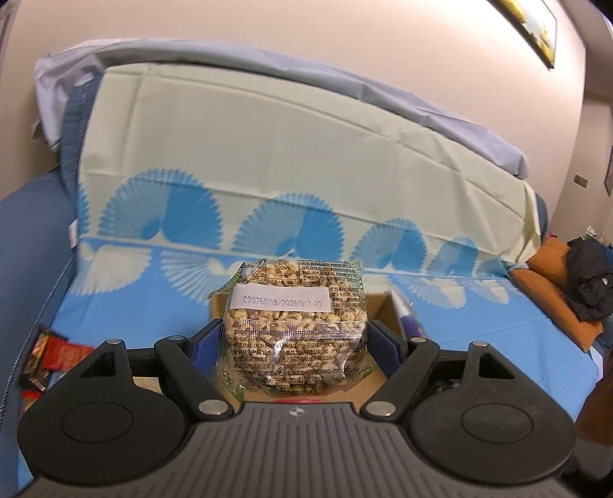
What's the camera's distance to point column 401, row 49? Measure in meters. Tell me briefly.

From the viewpoint of this photo, point column 401, row 49 is 0.670 m away.

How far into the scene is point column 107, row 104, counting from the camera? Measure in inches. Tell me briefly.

The distance from the camera to point column 107, row 104 is 16.6 in.

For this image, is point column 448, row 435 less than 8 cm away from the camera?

Yes

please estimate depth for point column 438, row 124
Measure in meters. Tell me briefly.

The camera sees point column 438, row 124 at a depth of 0.719 m.

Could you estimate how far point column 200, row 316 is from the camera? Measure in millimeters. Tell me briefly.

The range from the camera to point column 200, row 316 is 472 mm.

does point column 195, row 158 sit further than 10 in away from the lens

Yes

